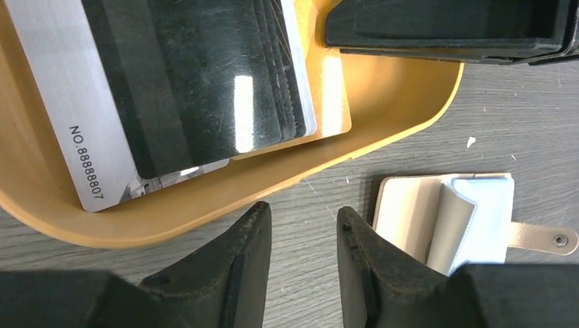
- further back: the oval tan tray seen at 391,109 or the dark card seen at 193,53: oval tan tray
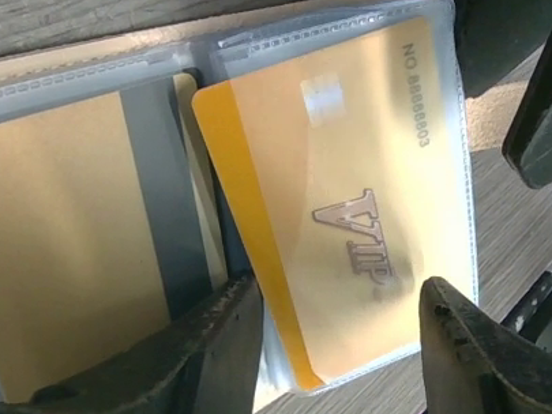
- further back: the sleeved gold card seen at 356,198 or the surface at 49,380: sleeved gold card seen at 356,198
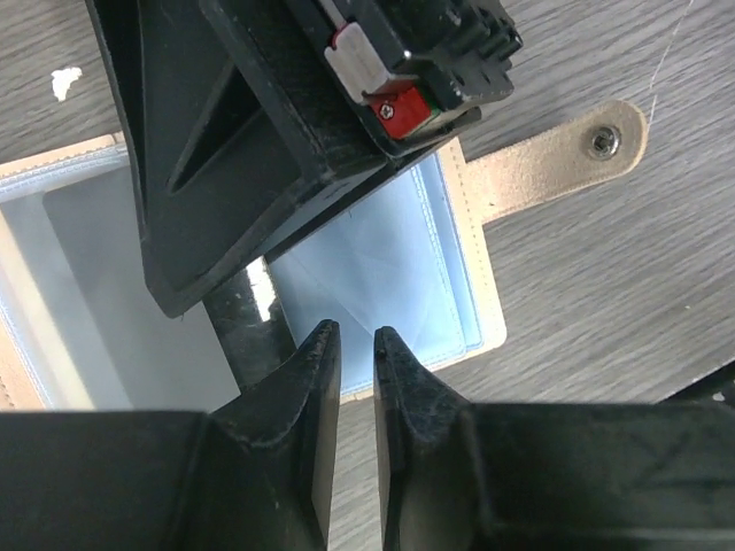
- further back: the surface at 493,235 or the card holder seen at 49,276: surface at 493,235
